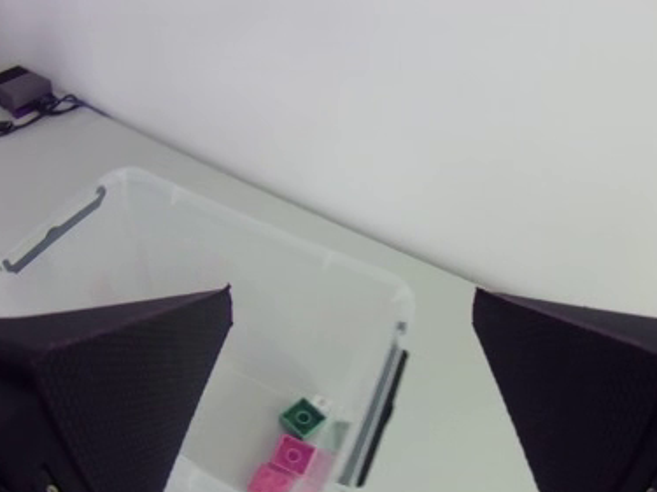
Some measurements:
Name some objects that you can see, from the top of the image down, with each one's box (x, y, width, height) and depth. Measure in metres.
- green toy block: [280, 399, 46, 40], 0.325 m
- pink toy block: [270, 434, 45, 40], 0.293 m

